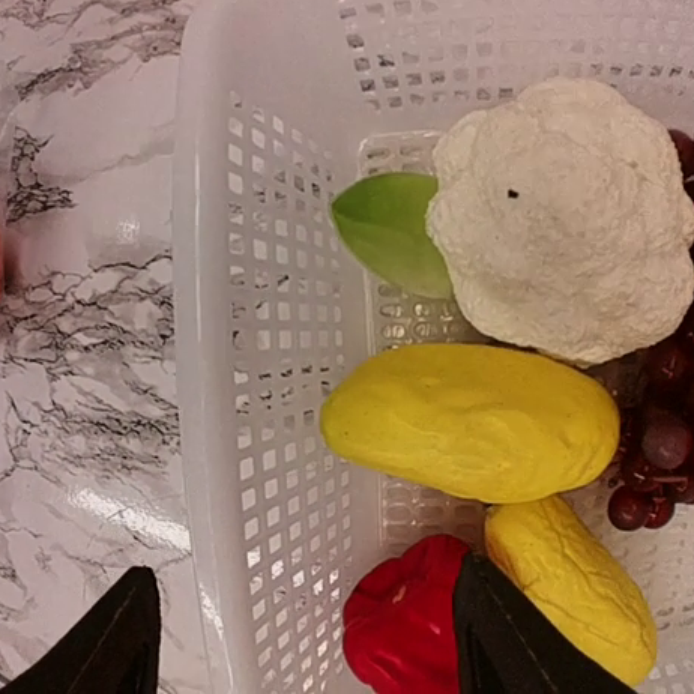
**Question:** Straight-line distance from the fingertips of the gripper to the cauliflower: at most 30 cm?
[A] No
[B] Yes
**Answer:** [B]

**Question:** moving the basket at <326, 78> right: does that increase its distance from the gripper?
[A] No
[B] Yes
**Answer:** [B]

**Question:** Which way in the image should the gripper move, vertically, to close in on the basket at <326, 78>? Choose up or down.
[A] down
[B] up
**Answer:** [B]

